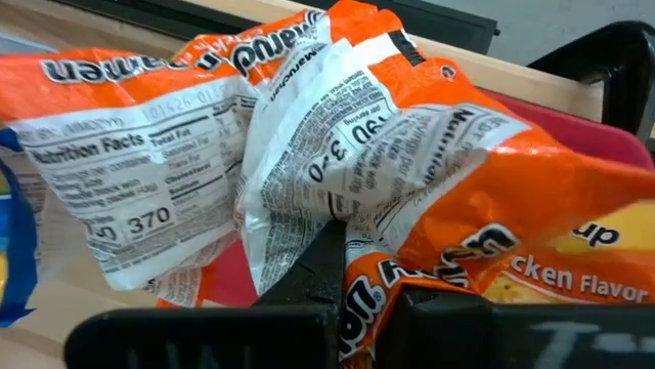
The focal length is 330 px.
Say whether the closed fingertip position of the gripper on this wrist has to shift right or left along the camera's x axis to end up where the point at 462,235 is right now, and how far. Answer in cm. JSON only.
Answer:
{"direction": "right", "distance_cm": 1.9}

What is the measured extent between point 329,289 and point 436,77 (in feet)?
0.25

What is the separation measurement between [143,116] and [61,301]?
199 millimetres

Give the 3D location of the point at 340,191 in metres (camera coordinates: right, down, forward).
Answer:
(0.003, 0.001, 0.091)

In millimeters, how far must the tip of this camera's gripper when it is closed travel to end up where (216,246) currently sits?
56

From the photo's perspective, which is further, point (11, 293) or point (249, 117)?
point (11, 293)

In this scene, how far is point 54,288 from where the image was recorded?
0.717 ft

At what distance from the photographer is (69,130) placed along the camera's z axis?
0.09 metres

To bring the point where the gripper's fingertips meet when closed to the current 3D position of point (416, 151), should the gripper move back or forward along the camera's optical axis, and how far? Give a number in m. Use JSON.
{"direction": "back", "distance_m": 0.029}

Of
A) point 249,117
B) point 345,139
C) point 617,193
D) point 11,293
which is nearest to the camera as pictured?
point 617,193

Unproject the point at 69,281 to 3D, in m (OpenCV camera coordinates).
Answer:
(-0.172, 0.063, 0.218)

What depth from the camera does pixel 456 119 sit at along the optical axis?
7.7 centimetres

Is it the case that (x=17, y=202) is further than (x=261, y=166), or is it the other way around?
(x=17, y=202)

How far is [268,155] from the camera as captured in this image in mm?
101

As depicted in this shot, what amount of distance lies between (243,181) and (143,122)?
0.03 metres

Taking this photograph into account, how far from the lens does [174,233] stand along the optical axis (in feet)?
0.37

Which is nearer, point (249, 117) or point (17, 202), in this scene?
point (249, 117)

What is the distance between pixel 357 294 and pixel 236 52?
88mm

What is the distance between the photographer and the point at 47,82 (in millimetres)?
88

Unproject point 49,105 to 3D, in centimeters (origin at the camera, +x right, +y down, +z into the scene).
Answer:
(-7.4, -2.1, 8.7)

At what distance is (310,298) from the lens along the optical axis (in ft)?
0.20

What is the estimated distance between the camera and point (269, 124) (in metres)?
0.11

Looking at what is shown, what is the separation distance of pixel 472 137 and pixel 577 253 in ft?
0.25

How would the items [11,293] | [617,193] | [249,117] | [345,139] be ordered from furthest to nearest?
[11,293]
[249,117]
[345,139]
[617,193]

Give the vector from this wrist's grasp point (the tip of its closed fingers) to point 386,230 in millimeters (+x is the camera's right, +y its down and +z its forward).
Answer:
(4, -7, -25)

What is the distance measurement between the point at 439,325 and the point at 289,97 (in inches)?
3.19

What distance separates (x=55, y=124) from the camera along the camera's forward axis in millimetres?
87
